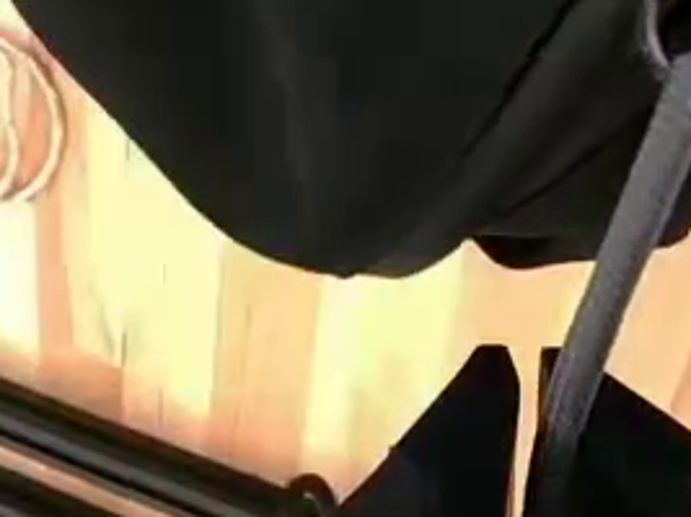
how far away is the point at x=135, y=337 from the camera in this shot 36.2cm
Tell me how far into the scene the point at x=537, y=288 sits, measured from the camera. 27.9cm
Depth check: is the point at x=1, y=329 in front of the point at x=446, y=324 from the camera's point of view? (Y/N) N
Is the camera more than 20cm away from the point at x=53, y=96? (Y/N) Y
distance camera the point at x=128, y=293 35.4cm
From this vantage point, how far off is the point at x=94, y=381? 38.3cm
